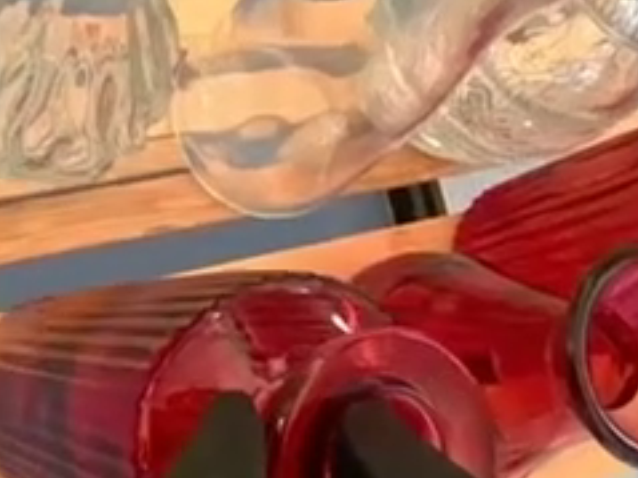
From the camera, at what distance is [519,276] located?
24.0 cm

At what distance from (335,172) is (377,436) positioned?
161 millimetres

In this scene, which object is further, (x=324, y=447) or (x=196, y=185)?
(x=196, y=185)

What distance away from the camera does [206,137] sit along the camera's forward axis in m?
0.246

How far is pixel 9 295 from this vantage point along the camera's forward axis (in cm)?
22.0

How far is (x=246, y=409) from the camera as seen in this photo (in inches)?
3.94

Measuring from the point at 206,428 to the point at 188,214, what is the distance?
0.153m

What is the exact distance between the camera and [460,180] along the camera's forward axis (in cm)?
28.8

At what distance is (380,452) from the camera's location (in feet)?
0.290

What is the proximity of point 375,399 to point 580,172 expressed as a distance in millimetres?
150

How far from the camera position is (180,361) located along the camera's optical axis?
116 mm

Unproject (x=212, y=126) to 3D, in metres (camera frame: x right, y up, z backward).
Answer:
(-0.031, 0.031, -0.247)

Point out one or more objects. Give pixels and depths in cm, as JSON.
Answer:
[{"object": "red vase", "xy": [124, 423], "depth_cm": 12.0}]

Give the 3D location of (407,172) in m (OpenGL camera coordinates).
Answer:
(0.026, 0.020, -0.273)

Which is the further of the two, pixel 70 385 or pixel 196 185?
pixel 196 185

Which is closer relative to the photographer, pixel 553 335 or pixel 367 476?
pixel 367 476

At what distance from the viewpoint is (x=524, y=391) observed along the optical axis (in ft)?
0.592
